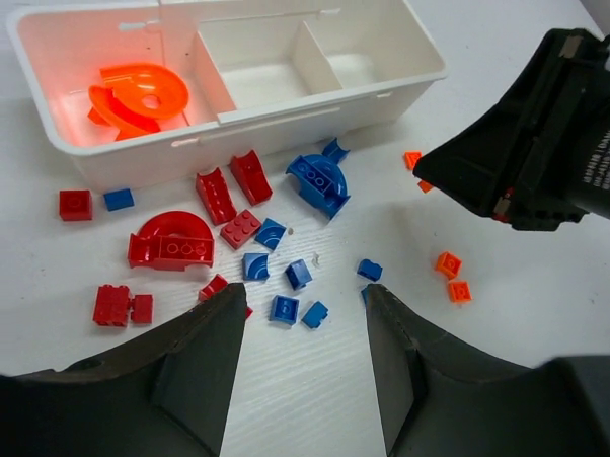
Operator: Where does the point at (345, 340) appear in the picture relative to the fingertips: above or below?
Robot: below
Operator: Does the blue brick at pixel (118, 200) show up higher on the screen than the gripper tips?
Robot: yes
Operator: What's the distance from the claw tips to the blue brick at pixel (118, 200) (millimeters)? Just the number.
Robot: 163
